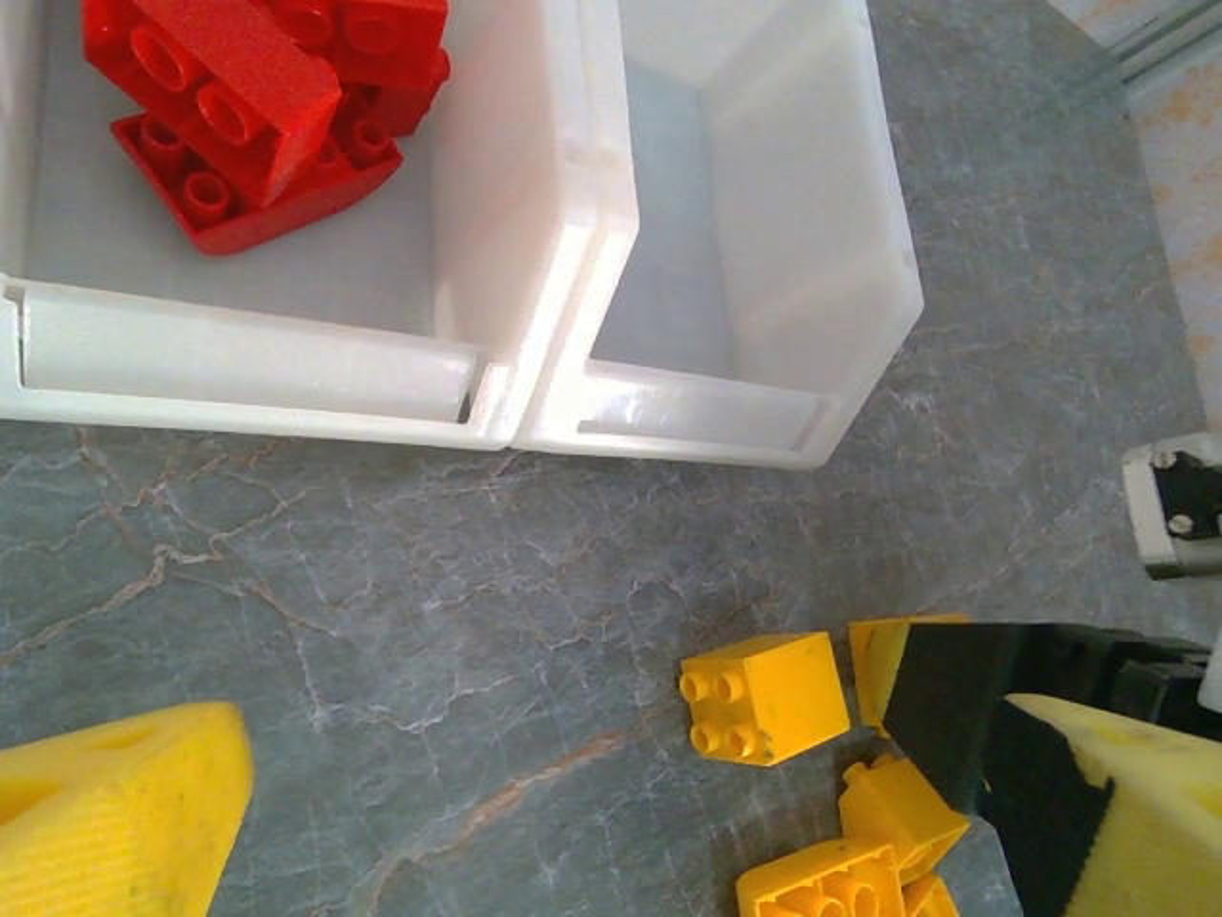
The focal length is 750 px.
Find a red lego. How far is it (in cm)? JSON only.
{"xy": [210, 67], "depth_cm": 15.0}
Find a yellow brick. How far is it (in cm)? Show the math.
Position in the image: (766, 698)
Edges: (693, 718), (838, 683)
Size in pixels = sqrt((838 - 693)^2 + (718 - 683)^2) = 149 px
True size ≈ 4.8 cm
Depth = focal length * true size / size in pixels = 750 * 4.8 / 149 = 24.2 cm
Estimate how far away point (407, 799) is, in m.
0.193
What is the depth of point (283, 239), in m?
0.208
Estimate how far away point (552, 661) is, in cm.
22.4
